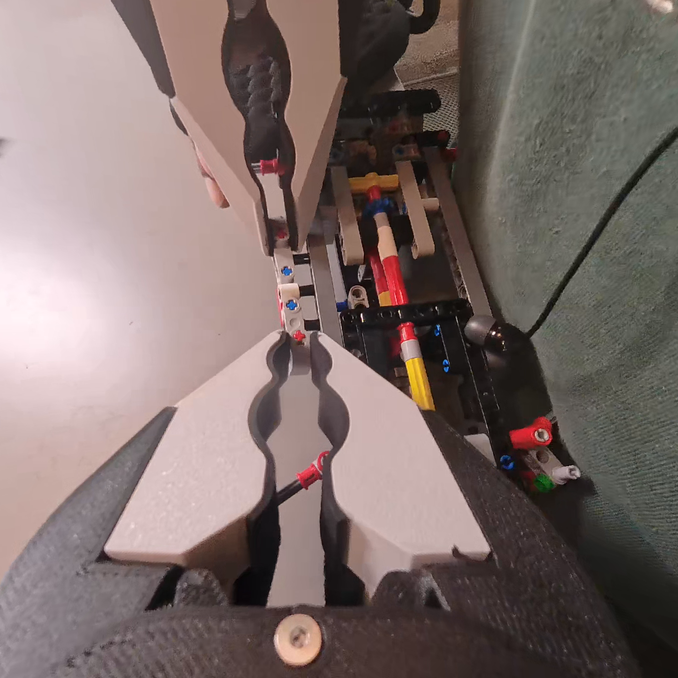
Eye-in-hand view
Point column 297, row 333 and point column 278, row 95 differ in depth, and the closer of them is point column 297, row 333.
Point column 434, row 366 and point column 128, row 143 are twenty-nine centimetres apart.
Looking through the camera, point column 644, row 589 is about thirteen centimetres away.
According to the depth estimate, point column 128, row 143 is thirty centimetres from the camera.
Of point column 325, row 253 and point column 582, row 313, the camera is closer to point column 582, row 313.
